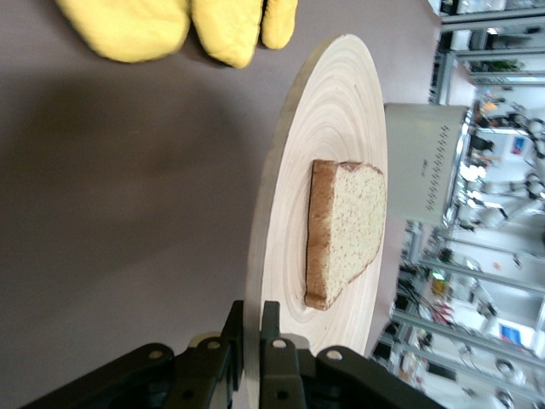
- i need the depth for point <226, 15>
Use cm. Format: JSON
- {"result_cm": 24.4}
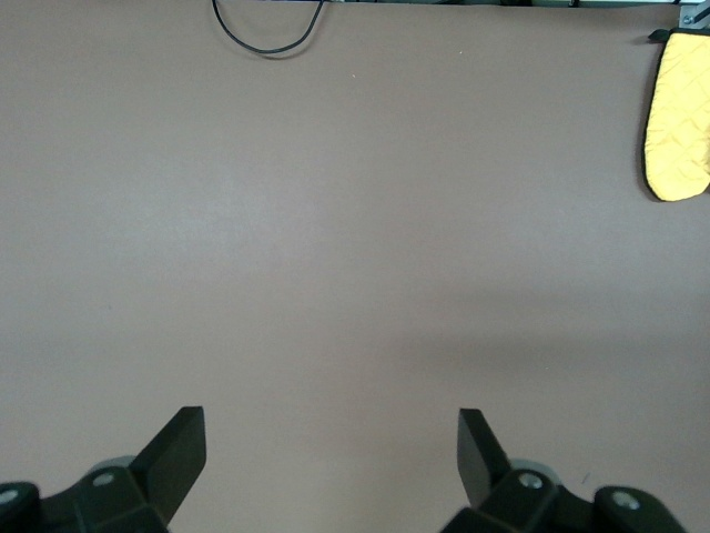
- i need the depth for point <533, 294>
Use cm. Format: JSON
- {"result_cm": 62.4}
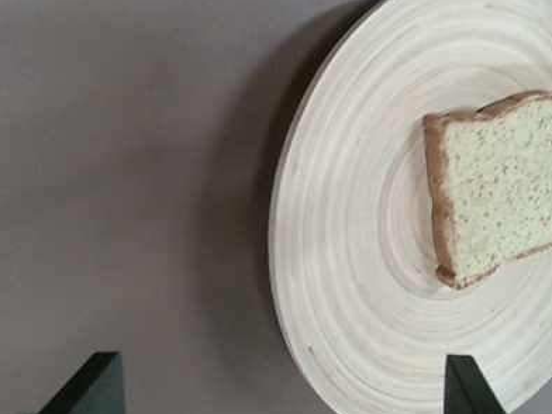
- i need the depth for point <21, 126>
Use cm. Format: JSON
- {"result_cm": 25.6}
